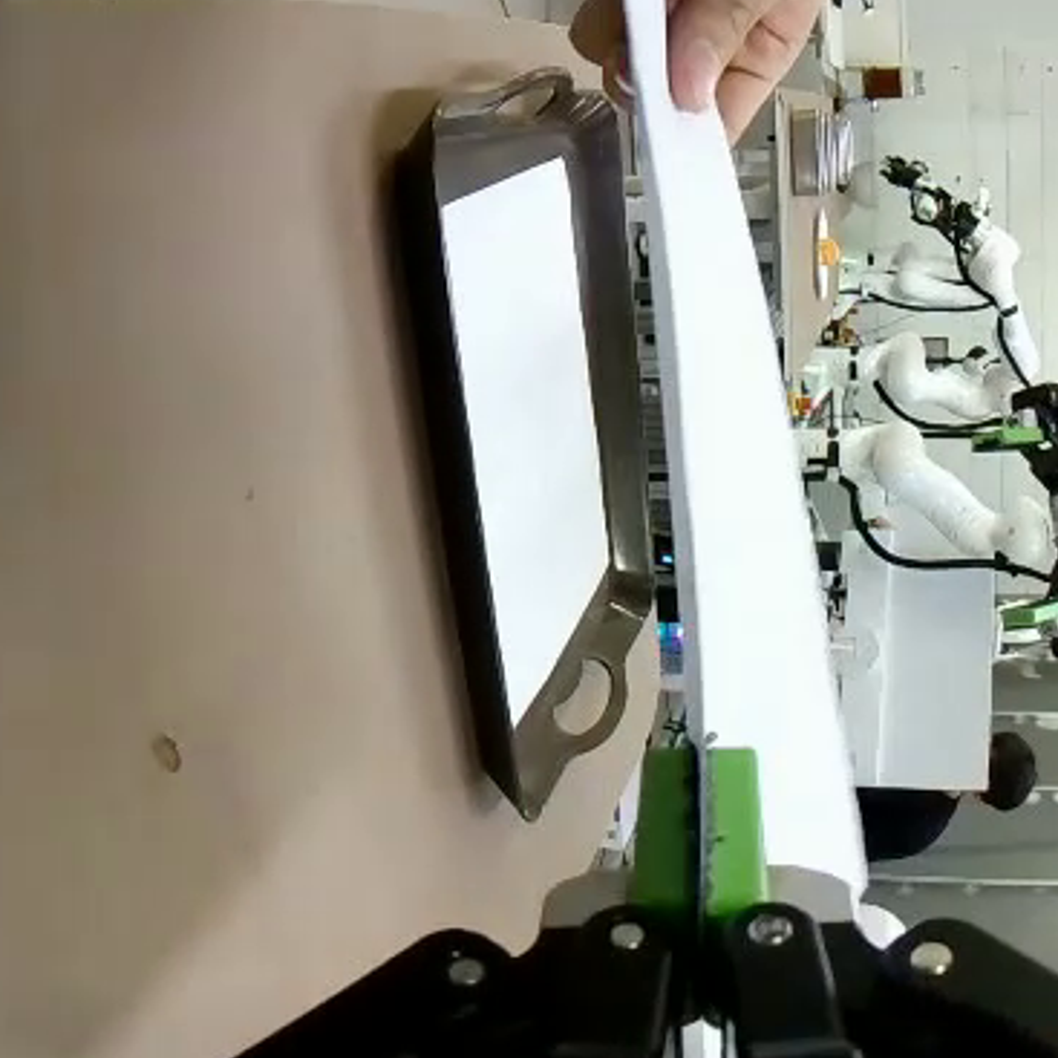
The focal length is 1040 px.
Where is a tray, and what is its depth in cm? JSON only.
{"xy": [485, 139], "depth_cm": 52.0}
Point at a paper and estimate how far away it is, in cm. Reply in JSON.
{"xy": [511, 243], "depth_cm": 58.2}
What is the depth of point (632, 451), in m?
0.754
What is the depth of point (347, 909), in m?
0.430
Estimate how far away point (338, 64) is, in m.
0.405
